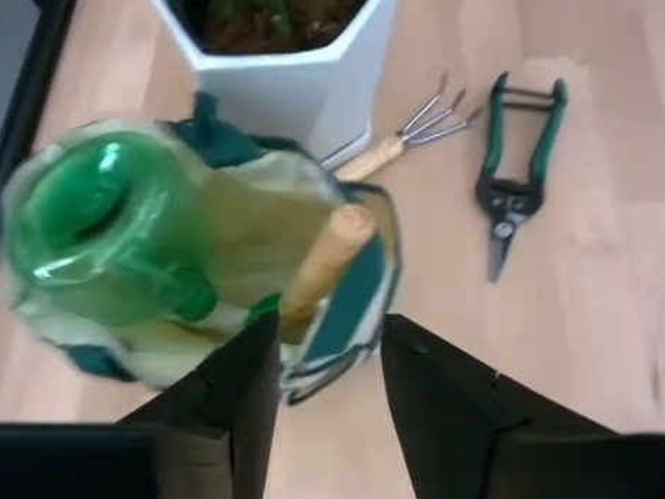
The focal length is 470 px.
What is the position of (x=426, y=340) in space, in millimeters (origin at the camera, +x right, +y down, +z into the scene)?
(18, 18, 92)

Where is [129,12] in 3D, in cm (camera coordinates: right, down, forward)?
(-20.4, -23.9, 44.6)

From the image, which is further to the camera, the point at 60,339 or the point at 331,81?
the point at 331,81

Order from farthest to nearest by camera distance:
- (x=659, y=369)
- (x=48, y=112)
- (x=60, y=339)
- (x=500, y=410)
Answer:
(x=48, y=112) → (x=659, y=369) → (x=60, y=339) → (x=500, y=410)

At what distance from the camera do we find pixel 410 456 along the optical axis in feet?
0.294

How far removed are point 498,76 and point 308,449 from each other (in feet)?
1.069

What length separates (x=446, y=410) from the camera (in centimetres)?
7.4

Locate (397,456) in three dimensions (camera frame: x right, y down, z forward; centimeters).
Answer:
(4.1, 13.2, 29.9)

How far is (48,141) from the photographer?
0.396m

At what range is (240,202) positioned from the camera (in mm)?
227

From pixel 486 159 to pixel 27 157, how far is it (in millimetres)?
389

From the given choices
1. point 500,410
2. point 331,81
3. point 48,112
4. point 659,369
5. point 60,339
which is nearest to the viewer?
point 500,410

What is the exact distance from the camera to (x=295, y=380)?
0.636 feet

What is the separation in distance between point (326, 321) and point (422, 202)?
19.2cm

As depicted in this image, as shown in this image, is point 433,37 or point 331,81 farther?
point 433,37

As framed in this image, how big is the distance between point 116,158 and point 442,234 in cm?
23.6

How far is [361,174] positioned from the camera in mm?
359

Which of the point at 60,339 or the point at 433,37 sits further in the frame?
the point at 433,37

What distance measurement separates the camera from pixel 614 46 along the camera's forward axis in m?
0.399

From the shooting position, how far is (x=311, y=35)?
0.266 meters

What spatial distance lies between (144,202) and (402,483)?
231mm

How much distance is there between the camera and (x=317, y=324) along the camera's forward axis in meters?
0.192

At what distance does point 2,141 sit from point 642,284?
514mm
